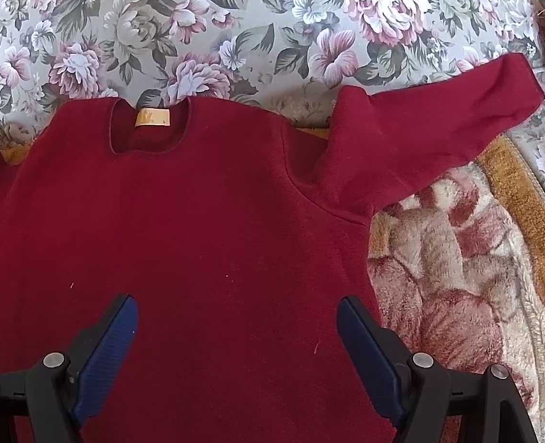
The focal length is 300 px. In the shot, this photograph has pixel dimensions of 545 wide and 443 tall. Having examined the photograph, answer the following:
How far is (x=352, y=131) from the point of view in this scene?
25.2 cm

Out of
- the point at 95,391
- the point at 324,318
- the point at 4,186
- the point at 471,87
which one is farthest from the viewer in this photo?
the point at 471,87

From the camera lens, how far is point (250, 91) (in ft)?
1.017

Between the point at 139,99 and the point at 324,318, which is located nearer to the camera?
the point at 324,318

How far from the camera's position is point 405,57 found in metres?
0.289

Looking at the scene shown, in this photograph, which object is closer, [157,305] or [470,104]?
[157,305]

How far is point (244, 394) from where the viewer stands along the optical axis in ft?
0.461

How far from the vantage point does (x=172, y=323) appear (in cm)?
16.3

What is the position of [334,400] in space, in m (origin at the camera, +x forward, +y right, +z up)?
(0.139, 0.037, -0.097)

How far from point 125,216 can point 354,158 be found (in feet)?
0.633

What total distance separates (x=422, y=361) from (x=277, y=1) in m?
0.337

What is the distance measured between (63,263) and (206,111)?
0.692 ft

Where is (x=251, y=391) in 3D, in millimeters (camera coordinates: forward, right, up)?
(142, -9, -92)

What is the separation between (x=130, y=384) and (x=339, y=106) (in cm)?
28.1

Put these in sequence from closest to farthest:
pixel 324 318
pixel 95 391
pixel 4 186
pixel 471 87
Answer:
pixel 95 391 → pixel 324 318 → pixel 4 186 → pixel 471 87

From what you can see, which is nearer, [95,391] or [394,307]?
[95,391]

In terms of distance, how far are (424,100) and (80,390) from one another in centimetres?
38.9

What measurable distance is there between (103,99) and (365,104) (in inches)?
11.52

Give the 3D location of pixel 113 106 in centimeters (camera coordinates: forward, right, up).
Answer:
(28.4, -17.7, 13.2)

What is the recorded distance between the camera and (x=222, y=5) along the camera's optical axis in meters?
0.256

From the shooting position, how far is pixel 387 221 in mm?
231

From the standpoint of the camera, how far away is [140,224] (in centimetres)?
21.1

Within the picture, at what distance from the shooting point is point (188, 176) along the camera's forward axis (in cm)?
25.1
